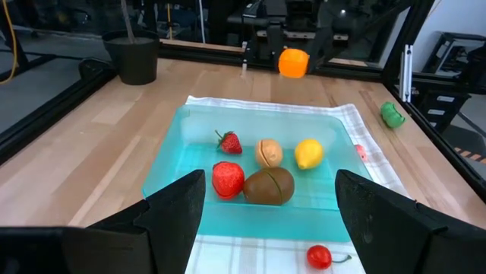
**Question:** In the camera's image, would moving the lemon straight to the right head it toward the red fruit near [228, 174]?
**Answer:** no

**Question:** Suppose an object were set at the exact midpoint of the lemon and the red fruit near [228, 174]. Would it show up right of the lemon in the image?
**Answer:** no

